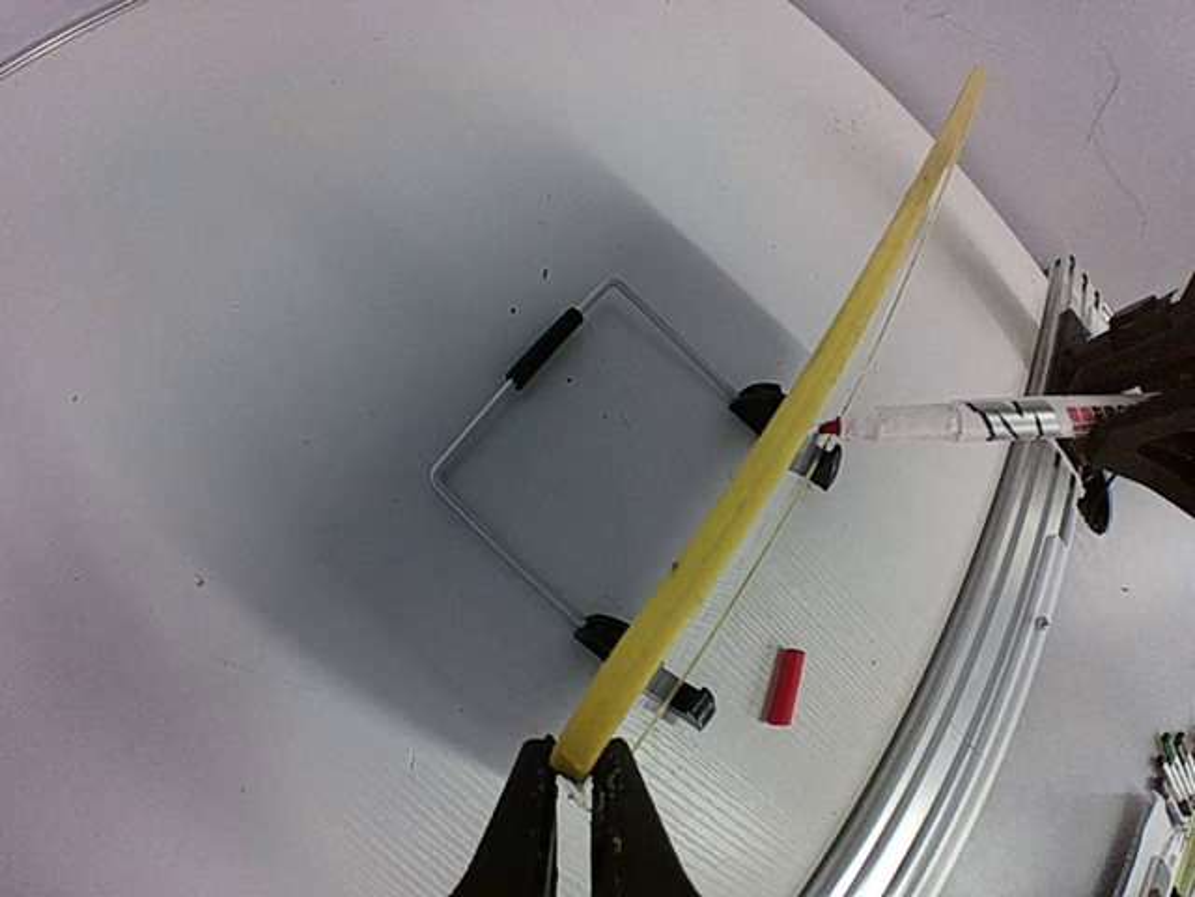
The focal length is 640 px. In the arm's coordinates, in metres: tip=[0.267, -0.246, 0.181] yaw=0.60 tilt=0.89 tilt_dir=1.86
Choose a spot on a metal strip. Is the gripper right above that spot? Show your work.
Metal strip: at (906, 830)
Where the gripper would land: (437, 708)
Offset right in the image ~ 0.269 m
Offset up in the image ~ -0.094 m
Image right, in the arm's axes = (cos(yaw), sin(yaw)) = (cos(0.60), sin(0.60)) = (0.825, 0.565)
Image up, in the arm's axes = (-sin(yaw), cos(yaw)) = (-0.565, 0.825)
Move = offset right * image right + offset up * image up = 0.269 * (0.825, 0.565) + (-0.094) * (-0.565, 0.825) = (0.275, 0.074) m
Target = tip + move = (0.267, -0.246) + (0.275, 0.074) = (0.542, -0.172) m
Distance to move = sqrt(0.275**2 + 0.074**2) = 0.285 m
Lined up (within 0.02 m)? 0.285 >= 0.02, so no
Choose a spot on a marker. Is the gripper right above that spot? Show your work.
Marker: at (1035, 415)
Where the gripper would land: (437, 708)
Offset right in the image ~ 0.100 m
Offset up in the image ~ 0.063 m
Image right, in the arm's axes = (cos(yaw), sin(yaw)) = (cos(0.60), sin(0.60)) = (0.825, 0.565)
Image up, in the arm's axes = (-sin(yaw), cos(yaw)) = (-0.565, 0.825)
Move = offset right * image right + offset up * image up = 0.100 * (0.825, 0.565) + 0.063 * (-0.565, 0.825) = (0.047, 0.108) m
Target = tip + move = (0.267, -0.246) + (0.047, 0.108) = (0.314, -0.138) m
Distance to move = sqrt(0.047**2 + 0.108**2) = 0.118 m
Lined up (within 0.02 m)? 0.118 >= 0.02, so no
